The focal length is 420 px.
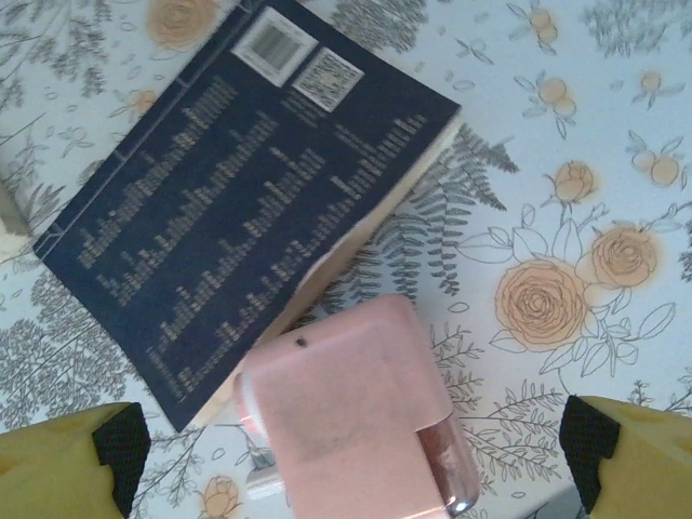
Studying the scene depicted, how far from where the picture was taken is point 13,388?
21.7 cm

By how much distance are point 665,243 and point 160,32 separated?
0.895 ft

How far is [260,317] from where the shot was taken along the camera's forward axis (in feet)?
0.59

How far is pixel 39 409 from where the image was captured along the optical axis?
21.4 cm

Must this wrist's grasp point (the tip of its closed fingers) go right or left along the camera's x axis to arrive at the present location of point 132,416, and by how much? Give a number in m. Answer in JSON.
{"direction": "left", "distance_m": 0.047}

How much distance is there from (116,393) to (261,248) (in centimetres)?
10.8

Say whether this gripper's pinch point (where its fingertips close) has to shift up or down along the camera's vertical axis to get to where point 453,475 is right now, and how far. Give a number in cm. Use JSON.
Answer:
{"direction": "down", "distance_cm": 3.6}

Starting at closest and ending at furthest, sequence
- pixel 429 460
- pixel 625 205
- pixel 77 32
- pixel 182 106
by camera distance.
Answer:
pixel 429 460, pixel 625 205, pixel 182 106, pixel 77 32

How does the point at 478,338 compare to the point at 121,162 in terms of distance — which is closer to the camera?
the point at 478,338

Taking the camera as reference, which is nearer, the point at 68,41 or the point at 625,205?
the point at 625,205

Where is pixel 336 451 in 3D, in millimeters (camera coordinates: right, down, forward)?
(-4, 64, 139)

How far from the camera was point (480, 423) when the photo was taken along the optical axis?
0.612ft

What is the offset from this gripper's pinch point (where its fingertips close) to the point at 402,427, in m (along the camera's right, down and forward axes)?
(0.016, 0.019, 0.043)

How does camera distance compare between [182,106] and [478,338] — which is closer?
[478,338]

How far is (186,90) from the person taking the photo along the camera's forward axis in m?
0.21

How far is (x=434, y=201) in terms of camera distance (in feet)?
0.65

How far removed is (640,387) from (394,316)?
120 mm

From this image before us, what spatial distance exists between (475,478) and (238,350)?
0.10 metres

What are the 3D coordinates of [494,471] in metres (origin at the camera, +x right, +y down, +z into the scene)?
(0.064, 0.093, 0.184)

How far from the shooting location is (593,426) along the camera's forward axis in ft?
0.27

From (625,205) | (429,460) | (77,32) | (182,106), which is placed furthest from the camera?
(77,32)

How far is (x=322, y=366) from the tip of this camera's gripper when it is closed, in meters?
0.05

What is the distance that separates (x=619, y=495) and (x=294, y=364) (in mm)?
97

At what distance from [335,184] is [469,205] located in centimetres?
6.4

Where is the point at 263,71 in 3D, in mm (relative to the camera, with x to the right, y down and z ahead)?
(-42, -92, 207)

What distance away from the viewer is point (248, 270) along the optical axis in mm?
188

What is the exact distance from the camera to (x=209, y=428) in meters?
0.20
